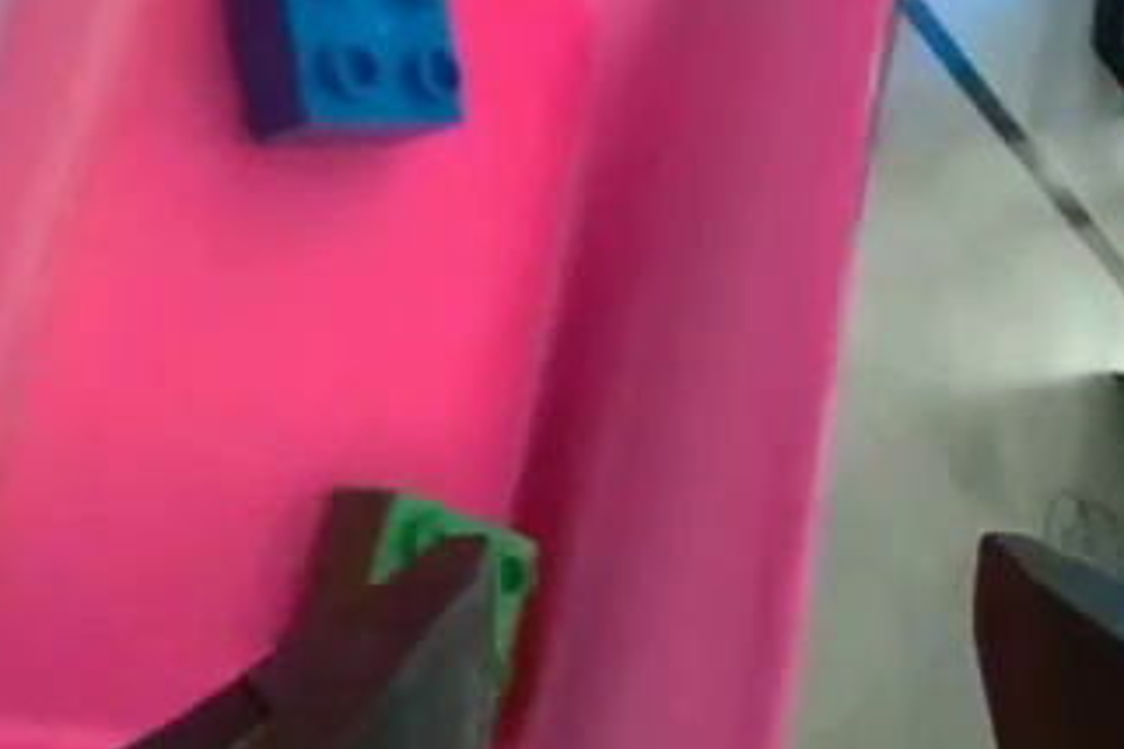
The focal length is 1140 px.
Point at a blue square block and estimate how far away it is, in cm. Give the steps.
Pixel: (341, 29)
Endpoints: (230, 34), (454, 18)
Apparent size = √((454 − 230)² + (34 − 18)²) = 225 px
Physical size ≈ 3.7 cm
Depth = focal length × physical size / apparent size = 1140 × 3.7 / 225 = 18.7 cm
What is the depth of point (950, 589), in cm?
209.7
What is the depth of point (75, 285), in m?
0.170
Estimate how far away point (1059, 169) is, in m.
2.489
